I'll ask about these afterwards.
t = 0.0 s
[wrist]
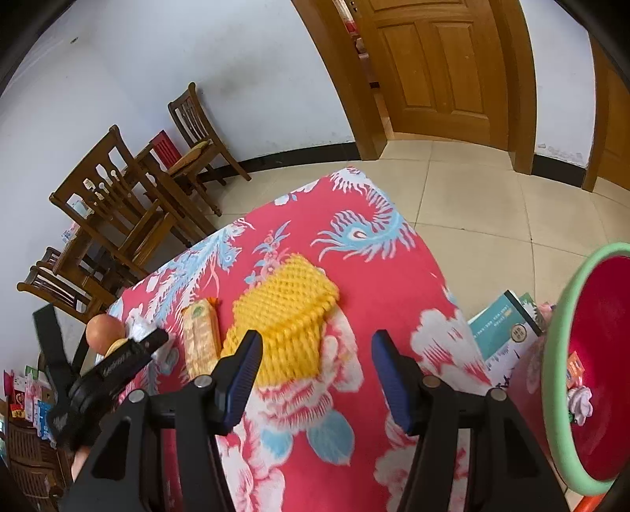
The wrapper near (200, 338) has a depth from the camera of 0.201 metres.
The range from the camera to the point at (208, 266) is 0.298 metres.
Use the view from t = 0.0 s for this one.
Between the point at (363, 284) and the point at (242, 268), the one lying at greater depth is the point at (242, 268).
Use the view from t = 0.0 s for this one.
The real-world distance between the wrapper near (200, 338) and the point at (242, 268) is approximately 0.096 metres.
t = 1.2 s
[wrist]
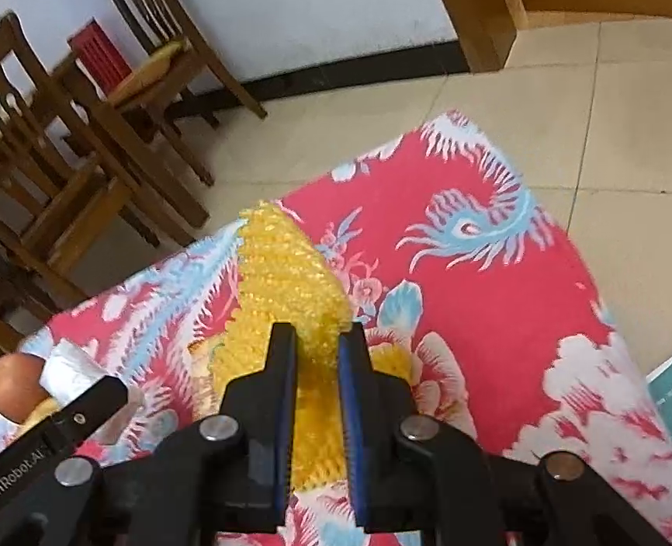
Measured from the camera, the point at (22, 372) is 0.357 metres away.
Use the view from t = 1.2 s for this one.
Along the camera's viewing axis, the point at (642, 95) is 0.953 metres out.
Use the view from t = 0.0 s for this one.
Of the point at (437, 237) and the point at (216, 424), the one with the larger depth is the point at (437, 237).
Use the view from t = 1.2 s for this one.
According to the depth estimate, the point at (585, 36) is 1.184 metres from the camera.
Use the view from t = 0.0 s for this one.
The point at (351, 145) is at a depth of 1.244 metres.
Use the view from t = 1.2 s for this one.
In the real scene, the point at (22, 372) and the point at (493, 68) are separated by 1.410 metres, point to point.
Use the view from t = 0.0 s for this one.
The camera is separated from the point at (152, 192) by 0.900 metres.
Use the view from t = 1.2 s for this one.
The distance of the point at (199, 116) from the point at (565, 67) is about 1.790 metres.
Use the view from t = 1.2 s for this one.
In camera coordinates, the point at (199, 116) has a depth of 2.288 metres.
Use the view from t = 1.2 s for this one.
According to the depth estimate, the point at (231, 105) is 2.087 metres from the camera.
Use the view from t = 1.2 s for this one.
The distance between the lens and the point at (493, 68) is 1.305 metres.
